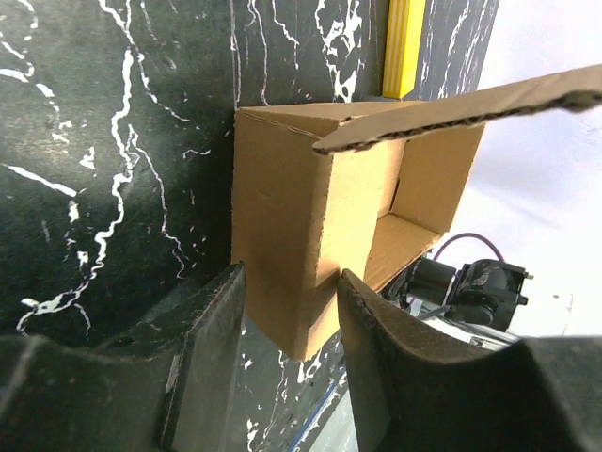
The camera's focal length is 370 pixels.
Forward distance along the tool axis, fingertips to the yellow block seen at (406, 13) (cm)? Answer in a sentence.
Only counting the approach direction, the yellow block seen at (406, 13) is forward of the fingertip plane by 17.1 cm.
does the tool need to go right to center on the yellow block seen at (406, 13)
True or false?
true
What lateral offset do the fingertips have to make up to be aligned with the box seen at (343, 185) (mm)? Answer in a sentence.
In the left-right direction, the box seen at (343, 185) is displaced from the claw by 18 mm right.
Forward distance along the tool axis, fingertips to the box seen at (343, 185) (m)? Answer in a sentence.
Projected onto the approach axis, the distance from the fingertips to the box seen at (343, 185) comes to 0.008 m.
